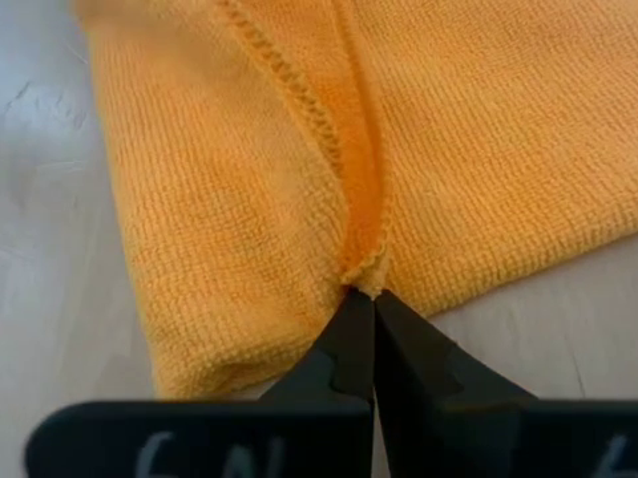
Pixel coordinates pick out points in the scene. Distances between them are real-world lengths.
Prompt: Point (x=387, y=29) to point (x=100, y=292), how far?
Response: My estimate is 12.6 centimeters.

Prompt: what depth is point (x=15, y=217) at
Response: Roughly 15.2 centimeters from the viewpoint.

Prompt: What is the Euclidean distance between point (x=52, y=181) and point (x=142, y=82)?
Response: It comes to 4.7 centimeters.

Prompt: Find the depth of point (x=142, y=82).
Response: The depth is 14.8 centimeters.

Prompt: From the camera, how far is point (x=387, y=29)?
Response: Point (x=387, y=29) sits about 14.7 centimeters away.

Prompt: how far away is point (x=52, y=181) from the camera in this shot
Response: It's about 15.5 centimeters away.

